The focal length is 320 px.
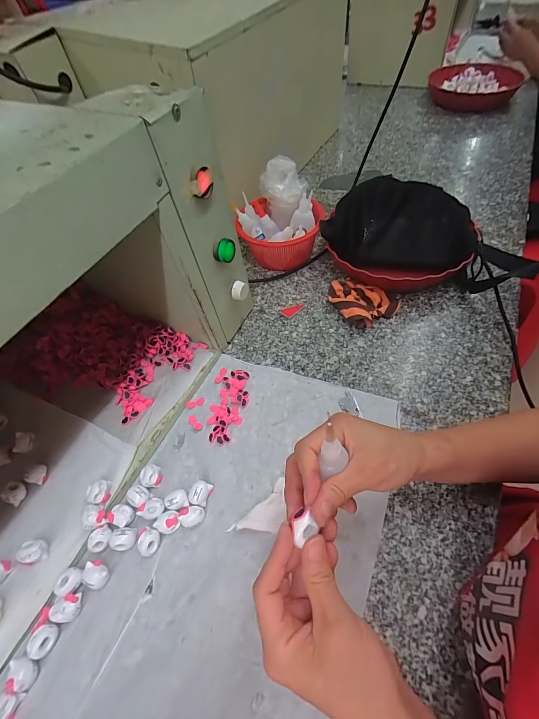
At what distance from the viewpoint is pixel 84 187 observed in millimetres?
244

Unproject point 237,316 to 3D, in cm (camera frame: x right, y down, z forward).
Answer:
(-4.7, -6.3, 50.3)

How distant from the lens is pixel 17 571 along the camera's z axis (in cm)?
33.3

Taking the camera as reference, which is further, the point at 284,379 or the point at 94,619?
the point at 284,379

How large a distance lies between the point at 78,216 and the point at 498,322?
0.533 m

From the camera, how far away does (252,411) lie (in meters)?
0.430

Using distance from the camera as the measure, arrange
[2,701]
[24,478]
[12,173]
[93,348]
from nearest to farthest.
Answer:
[12,173] → [2,701] → [24,478] → [93,348]

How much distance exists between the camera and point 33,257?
228 mm

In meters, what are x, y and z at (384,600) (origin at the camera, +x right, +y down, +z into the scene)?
(0.111, 0.234, 0.290)

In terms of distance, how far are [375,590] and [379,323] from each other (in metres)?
0.351

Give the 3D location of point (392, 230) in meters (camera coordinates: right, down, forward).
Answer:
(0.204, -0.209, 0.528)

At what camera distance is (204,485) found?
36.3cm

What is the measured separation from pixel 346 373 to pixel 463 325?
19.9cm

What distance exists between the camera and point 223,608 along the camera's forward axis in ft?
0.989

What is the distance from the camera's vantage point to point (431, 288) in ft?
1.704

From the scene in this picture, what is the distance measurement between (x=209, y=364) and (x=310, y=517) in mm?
294

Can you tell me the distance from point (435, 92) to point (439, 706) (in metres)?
1.177

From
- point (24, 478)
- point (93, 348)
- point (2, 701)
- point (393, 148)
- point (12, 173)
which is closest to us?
point (12, 173)

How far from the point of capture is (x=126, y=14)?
57.6 cm

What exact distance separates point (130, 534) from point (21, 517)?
0.426 ft

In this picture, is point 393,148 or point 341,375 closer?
point 341,375

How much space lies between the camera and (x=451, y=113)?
88.9 cm

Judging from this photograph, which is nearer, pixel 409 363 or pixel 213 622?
pixel 213 622
